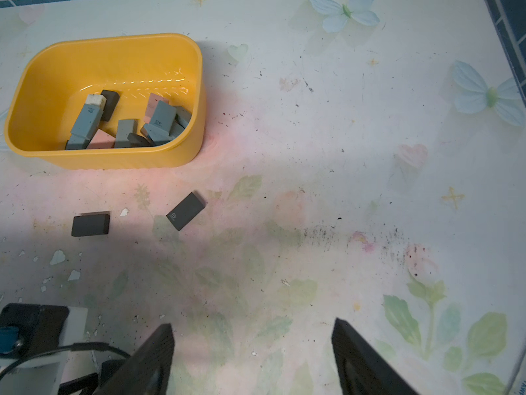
Q: Would you say the dark grey eraser at pixel (111, 95) or the black eraser at pixel (186, 210) is farther from the gripper's fingertips?
A: the dark grey eraser
Q: To put the blue-grey eraser at pixel (87, 121) at the black eraser at pixel (186, 210), which way in the frame must it move? Answer with up or down.
A: down
Q: Compared with the black eraser at pixel (186, 210), is the blue-grey eraser at pixel (87, 121) on the right or the left in the picture?
A: left
Q: In this wrist photo, which way must the blue eraser at pixel (164, 114) be shifted sideways to sit at the horizontal centre?
A: right
Q: To get the black eraser at pixel (186, 210) to the blue eraser at pixel (164, 114), which way does it have to go in the frame: down or up?
A: up
